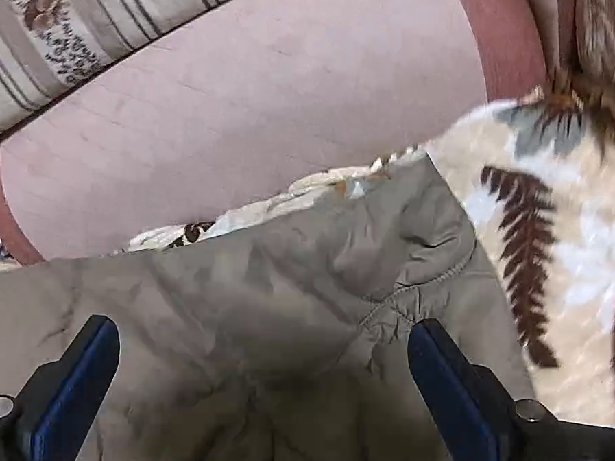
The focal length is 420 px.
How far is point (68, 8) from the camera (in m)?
0.415
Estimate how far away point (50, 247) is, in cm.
53.9
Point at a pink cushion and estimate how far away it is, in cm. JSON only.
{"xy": [356, 55], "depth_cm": 40.6}
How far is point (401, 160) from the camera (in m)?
0.442
